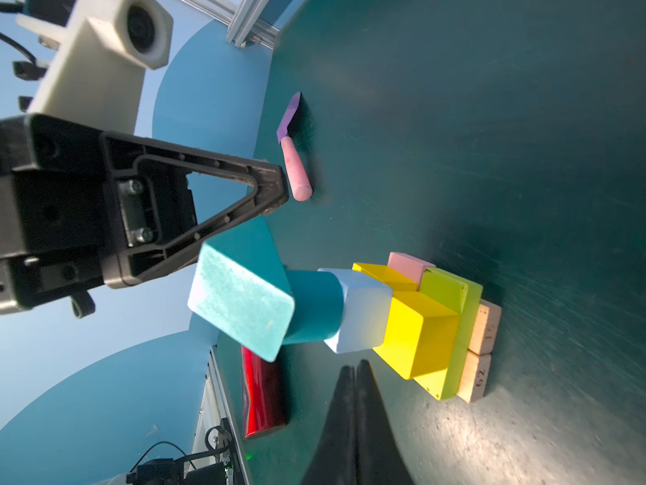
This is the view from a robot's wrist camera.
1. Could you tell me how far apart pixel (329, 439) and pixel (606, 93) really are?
6.9 inches
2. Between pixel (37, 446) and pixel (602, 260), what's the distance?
36.7 inches
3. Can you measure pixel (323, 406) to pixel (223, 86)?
24.7 inches
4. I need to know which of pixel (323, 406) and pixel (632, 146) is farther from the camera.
pixel (323, 406)
